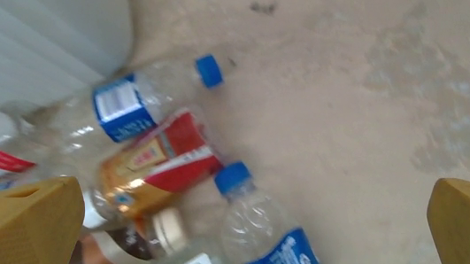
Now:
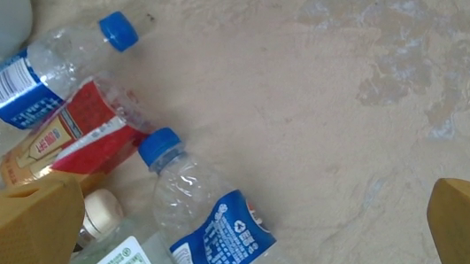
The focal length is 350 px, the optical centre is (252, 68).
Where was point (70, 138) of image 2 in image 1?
[164, 158]
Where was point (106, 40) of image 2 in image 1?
[198, 77]
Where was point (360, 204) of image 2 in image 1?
[408, 261]
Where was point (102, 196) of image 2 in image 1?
[176, 213]
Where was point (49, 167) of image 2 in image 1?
[142, 180]
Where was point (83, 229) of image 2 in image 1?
[156, 242]
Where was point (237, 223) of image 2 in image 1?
[303, 257]
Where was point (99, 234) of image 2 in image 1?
[169, 247]
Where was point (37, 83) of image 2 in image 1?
[139, 105]
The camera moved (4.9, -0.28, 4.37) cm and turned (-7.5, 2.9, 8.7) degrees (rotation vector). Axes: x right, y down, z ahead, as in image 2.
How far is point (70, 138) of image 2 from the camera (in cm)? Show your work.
Same point in image 1: (164, 158)
Lens distortion: small
Without the rotation = (164, 158) rotated by (7.5, -2.9, -8.7) degrees = (159, 125)
Disparity in x = 159 - 70 = 89 px
Pixels from centre = 159 - 252 = -93 px
Depth = (focal length * move right - pixels from centre * move ahead) / disparity = (350 * 4.9 - (-93) * 4.37) / 89 = (1715 - (-406.41)) / 89 = 2121.41 / 89 = 23.8 cm
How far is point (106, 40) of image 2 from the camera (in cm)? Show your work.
Same point in image 1: (198, 77)
Lens distortion: small
Without the rotation = (198, 77) rotated by (7.5, -2.9, -8.7) degrees = (178, 41)
Disparity in x = 178 - 106 = 72 px
Pixels from centre = 178 - 252 = -74 px
Depth = (focal length * move right - pixels from centre * move ahead) / disparity = (350 * 4.9 - (-74) * 4.37) / 72 = (1715 - (-323.38)) / 72 = 2038.38 / 72 = 28.3 cm
